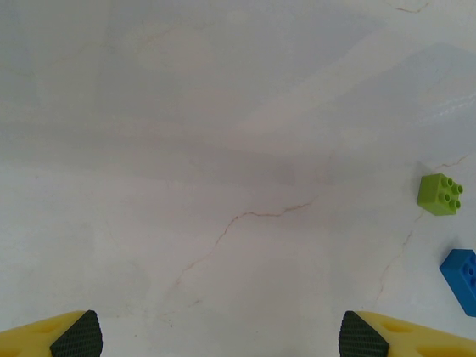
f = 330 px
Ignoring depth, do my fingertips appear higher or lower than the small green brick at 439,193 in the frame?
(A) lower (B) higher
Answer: A
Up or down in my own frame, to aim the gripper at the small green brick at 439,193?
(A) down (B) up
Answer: A
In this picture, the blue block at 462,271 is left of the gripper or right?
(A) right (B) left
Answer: A
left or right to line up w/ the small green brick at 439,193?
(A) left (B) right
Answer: B
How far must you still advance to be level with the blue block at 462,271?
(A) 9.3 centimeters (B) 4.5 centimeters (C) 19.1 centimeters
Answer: C
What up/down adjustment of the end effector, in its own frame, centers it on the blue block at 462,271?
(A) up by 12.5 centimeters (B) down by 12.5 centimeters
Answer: B
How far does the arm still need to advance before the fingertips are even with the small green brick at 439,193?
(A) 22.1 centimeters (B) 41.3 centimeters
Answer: A
